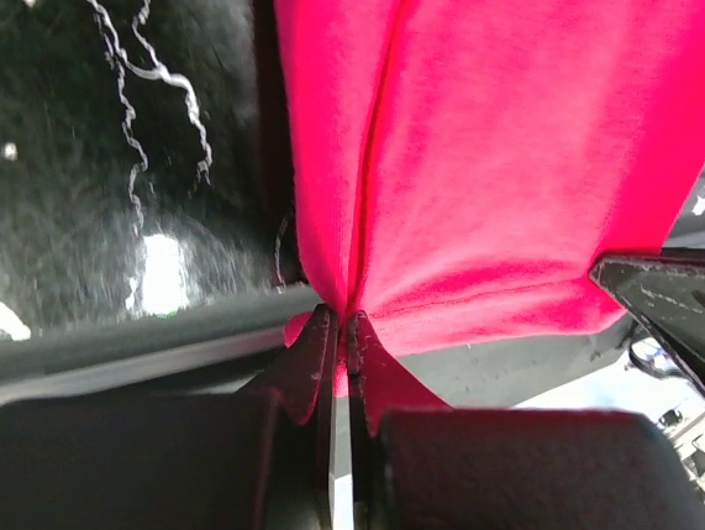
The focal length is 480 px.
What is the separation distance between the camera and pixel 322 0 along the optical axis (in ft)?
0.322

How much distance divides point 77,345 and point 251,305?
4.9 cm

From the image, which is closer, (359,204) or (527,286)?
(359,204)

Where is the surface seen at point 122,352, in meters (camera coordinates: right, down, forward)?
(-0.067, 0.026, 0.140)

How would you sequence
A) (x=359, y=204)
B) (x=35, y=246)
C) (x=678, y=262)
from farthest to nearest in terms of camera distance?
(x=678, y=262), (x=359, y=204), (x=35, y=246)

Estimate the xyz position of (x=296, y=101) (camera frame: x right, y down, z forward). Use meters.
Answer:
(-0.013, -0.037, 0.110)

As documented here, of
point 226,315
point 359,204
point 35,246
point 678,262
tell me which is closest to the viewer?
point 35,246

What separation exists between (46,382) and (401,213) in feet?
0.365

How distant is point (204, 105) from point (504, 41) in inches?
3.10

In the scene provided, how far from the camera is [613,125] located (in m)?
0.160

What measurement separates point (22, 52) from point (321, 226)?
0.233 feet

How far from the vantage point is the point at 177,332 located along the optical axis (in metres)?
0.145

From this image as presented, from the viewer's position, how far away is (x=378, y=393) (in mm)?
81

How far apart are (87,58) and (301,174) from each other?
5.1 centimetres

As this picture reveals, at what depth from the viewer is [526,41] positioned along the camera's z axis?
0.418 ft

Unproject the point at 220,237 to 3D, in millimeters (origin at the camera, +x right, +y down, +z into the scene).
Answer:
(-36, -7, 129)

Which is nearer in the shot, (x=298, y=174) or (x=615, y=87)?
(x=298, y=174)

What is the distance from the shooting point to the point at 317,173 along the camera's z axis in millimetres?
119

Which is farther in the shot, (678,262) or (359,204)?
(678,262)

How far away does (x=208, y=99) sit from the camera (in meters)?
0.103

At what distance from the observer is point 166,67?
9.4 cm

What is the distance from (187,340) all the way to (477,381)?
186mm

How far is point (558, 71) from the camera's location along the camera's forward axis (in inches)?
5.41
